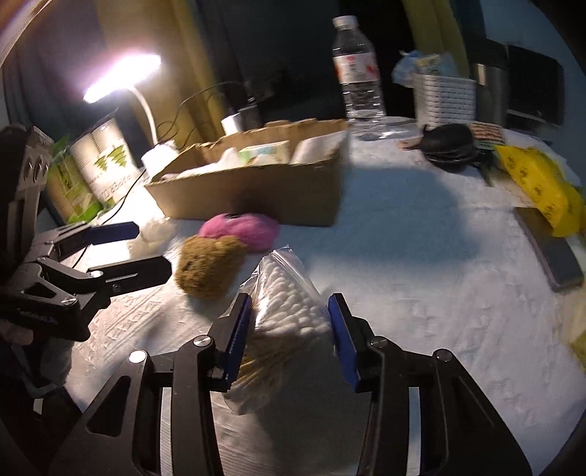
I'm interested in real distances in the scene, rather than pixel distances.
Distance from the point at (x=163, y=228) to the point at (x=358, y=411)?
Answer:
285 mm
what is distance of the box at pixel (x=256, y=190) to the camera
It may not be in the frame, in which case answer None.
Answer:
194 mm
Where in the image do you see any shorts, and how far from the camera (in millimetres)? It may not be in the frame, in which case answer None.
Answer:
None
